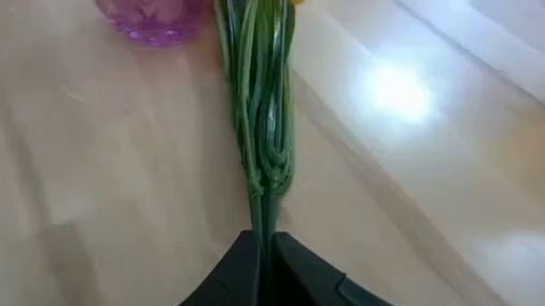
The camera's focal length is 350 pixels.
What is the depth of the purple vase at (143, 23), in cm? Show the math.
True span ~ 3.9 cm
Edge pixels: (111, 23), (199, 23)
Span in the image = 199 - 111 = 88 px
Distance from the camera = focal length * true span / span in the image = 350 * 3.9 / 88 = 15.5 cm
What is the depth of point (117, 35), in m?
0.164
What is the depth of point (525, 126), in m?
0.152
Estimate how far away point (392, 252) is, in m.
0.115
